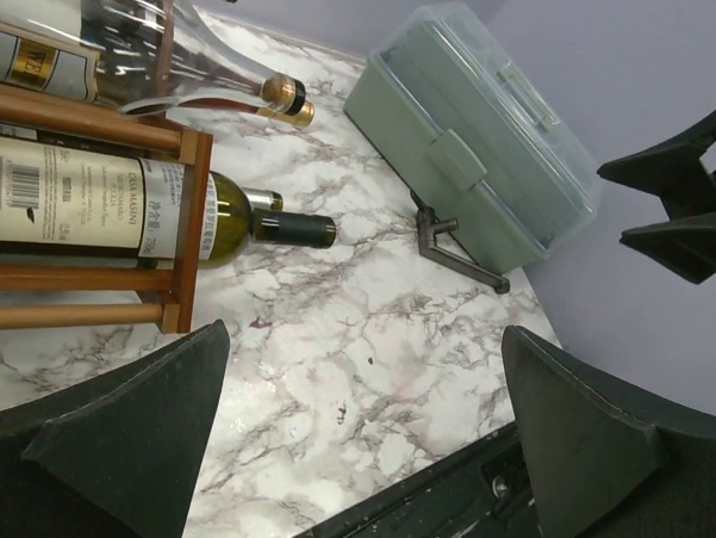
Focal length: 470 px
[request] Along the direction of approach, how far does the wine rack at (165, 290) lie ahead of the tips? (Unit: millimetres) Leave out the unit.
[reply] 101
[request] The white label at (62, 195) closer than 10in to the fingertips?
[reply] yes
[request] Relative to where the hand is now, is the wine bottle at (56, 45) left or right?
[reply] left
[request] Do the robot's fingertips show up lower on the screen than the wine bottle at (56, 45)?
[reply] yes
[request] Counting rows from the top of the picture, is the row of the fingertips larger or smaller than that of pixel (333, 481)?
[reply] smaller
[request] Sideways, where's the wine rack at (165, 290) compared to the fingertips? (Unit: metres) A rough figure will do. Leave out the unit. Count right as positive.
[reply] -0.13
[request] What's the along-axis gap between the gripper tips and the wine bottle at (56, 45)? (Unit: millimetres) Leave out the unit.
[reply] 175
